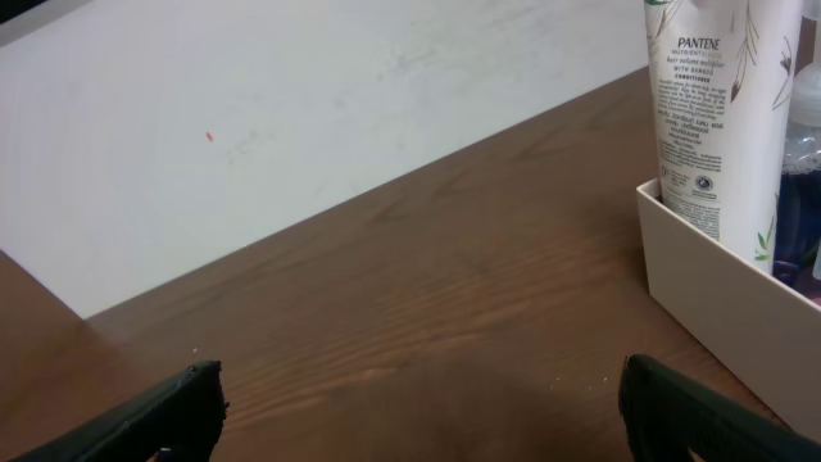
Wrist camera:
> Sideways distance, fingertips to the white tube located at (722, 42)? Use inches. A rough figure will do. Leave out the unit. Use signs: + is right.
5
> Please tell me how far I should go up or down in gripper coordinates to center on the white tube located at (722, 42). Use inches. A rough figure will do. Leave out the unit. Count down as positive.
-3
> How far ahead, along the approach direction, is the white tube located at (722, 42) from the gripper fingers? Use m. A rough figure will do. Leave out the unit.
0.11
